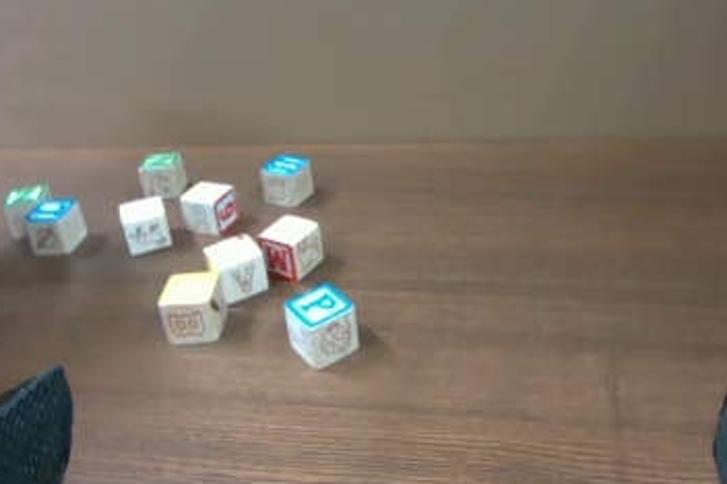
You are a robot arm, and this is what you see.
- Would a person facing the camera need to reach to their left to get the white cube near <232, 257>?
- no
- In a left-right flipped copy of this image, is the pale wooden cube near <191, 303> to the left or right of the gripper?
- right
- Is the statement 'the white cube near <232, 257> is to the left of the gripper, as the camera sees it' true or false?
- true
